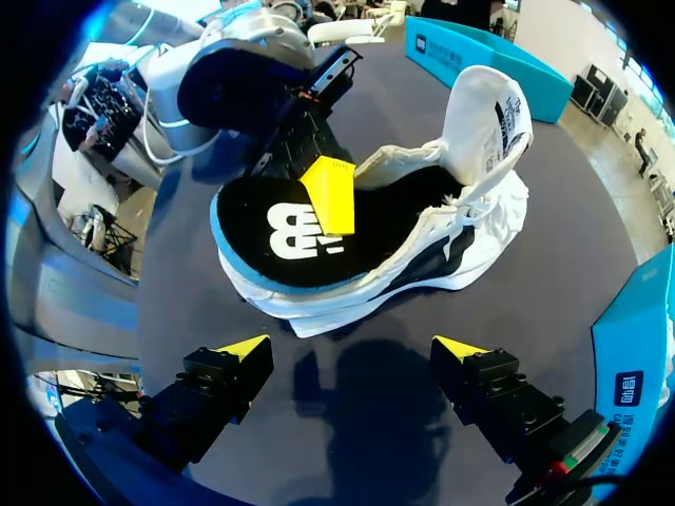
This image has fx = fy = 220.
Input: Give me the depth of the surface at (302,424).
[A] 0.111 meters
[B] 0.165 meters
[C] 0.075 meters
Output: B
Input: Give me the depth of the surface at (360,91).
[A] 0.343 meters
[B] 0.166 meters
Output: A
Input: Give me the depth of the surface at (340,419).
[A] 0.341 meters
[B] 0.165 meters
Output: B
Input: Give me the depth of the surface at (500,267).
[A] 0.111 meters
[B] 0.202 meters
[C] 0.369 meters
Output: B
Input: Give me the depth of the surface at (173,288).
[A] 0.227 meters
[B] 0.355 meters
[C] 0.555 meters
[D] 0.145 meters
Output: A
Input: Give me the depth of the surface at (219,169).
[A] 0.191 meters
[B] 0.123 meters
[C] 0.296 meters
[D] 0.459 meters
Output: C
